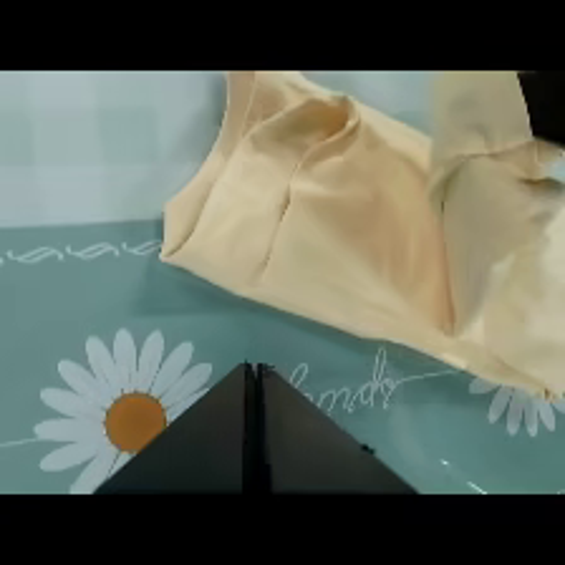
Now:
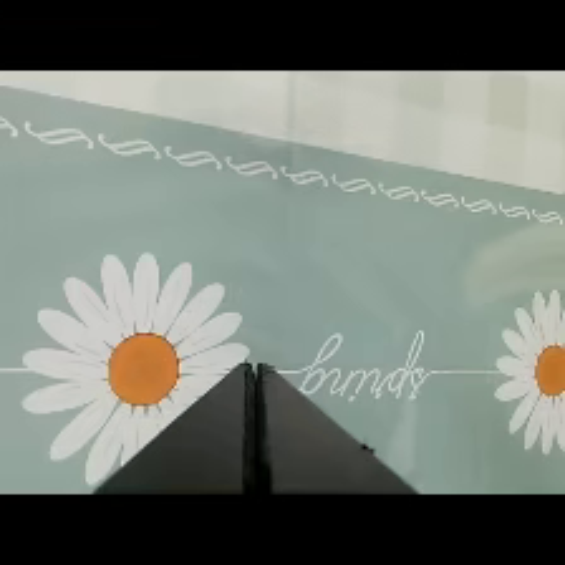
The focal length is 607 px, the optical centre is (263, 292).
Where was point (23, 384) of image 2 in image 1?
[39, 451]
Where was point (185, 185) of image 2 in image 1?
[144, 267]
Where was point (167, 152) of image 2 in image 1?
[124, 247]
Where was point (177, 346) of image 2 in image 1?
[161, 399]
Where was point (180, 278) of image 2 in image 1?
[153, 343]
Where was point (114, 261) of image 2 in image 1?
[96, 340]
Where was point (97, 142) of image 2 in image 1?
[65, 253]
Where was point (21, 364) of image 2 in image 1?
[33, 435]
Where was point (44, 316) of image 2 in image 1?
[45, 394]
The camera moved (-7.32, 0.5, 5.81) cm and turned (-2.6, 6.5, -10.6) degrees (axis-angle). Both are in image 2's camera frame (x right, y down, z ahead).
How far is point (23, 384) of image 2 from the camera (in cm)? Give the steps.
In image 1: (39, 451)
Lens distortion: small
With the camera's turn undone = (39, 451) rotated by (2.6, -6.5, 10.6) degrees = (-65, 377)
Disparity in x = -65 - 23 = -88 px
Pixels from centre = -65 - 263 = -328 px
Depth = (focal length * move right - pixels from centre * move ahead) / disparity = (607 * (-7.32) - (-328) * 5.81) / (-88) = (-4443.24 - (-1905.68)) / (-88) = -2537.56 / (-88) = 28.8 cm
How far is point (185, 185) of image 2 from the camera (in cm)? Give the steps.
In image 1: (144, 267)
Lens distortion: small
With the camera's turn undone = (144, 267) rotated by (2.6, -6.5, 10.6) degrees = (80, 210)
Disparity in x = 80 - 185 = -105 px
Pixels from centre = 80 - 263 = -183 px
Depth = (focal length * move right - pixels from centre * move ahead) / disparity = (607 * (-7.32) - (-183) * 5.81) / (-105) = (-4443.24 - (-1063.23)) / (-105) = -3380.01 / (-105) = 32.2 cm
